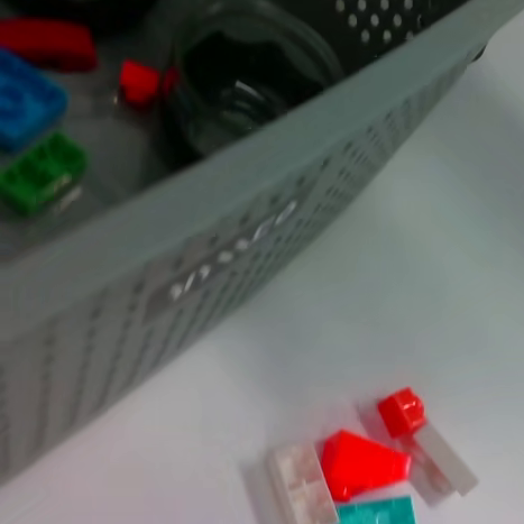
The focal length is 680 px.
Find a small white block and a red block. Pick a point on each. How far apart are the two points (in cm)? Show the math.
Small white block: at (428, 437), depth ≈ 27.7 cm
Red block: at (357, 465), depth ≈ 26.1 cm
Difference in the image plane ≈ 2.9 cm
Depth difference = 27.7 − 26.1 = 1.6 cm
Distance = √(difference in the image plane² + depth difference²) = √(2.9² + 1.6²) = 3.3 cm
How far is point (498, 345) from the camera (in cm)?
33.0
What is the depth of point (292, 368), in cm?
28.1
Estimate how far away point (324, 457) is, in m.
0.266
